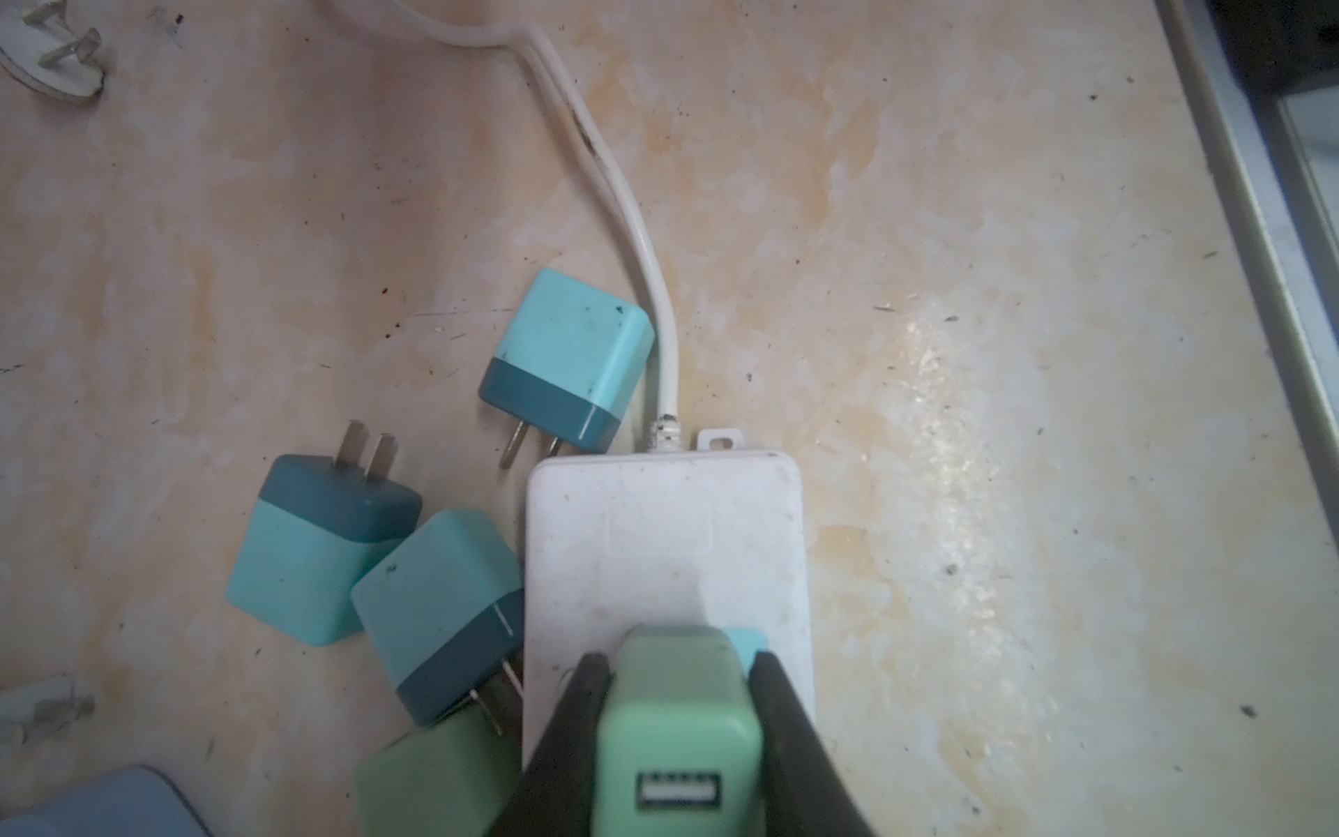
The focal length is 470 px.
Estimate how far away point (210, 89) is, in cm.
20.6
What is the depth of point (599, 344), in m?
0.143
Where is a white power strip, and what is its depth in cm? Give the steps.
Pixel: (662, 538)
Opposite edges: (526, 602), (807, 582)
Apparent size = sqrt((807 - 526)^2 + (602 - 582)^2) = 282 px
Physical size: about 7.6 cm
Depth = focal length * physical size / apparent size = 470 * 7.6 / 282 = 12.7 cm
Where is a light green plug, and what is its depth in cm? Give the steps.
Pixel: (681, 730)
Opposite edges: (598, 732), (761, 732)
Apparent size = 761 - 598 = 163 px
Physical size: about 2.4 cm
Depth = focal length * physical size / apparent size = 470 * 2.4 / 163 = 6.9 cm
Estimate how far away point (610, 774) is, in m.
0.068
